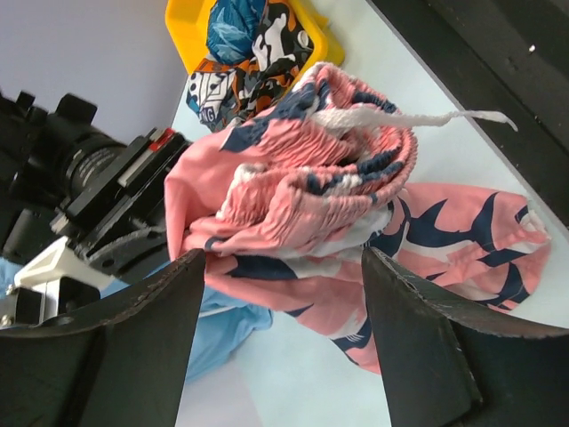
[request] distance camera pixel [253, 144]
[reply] 15.8 centimetres
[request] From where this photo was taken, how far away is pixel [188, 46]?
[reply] 63.2 centimetres
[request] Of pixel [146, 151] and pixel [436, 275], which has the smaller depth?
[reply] pixel [146, 151]
